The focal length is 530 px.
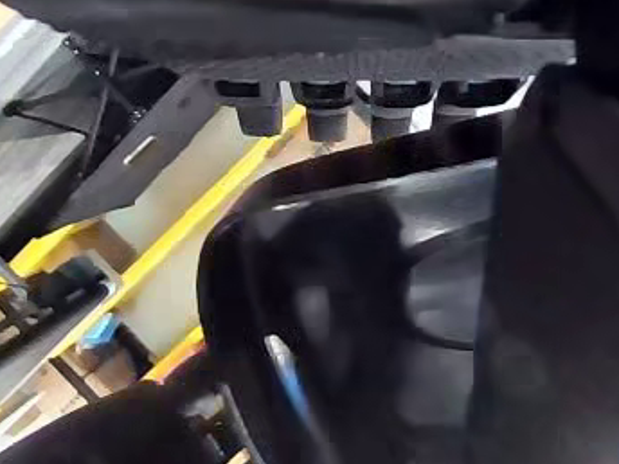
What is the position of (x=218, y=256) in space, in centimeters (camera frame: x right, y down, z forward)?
(-2.2, 0.6, 13.4)

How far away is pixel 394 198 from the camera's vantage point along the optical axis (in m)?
0.115

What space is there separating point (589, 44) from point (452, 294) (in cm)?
8.1

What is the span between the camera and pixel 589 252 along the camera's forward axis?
0.179 ft

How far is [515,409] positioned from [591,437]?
0.011m

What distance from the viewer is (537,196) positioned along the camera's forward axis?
0.196 ft

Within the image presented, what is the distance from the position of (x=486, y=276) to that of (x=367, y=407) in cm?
7.8

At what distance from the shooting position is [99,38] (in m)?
0.066

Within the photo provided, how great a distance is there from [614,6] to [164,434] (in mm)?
121

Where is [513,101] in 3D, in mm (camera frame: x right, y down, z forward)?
(43, -27, 109)

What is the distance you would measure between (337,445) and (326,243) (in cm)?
5.1

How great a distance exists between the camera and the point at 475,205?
111 mm

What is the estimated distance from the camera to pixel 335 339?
137mm

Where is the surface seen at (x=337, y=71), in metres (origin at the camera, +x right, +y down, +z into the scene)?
(0.005, -0.026, 0.085)

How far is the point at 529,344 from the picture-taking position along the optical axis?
66 millimetres

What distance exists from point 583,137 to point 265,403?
0.106 m

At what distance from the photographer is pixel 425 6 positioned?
53 mm

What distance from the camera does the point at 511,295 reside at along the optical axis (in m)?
0.068
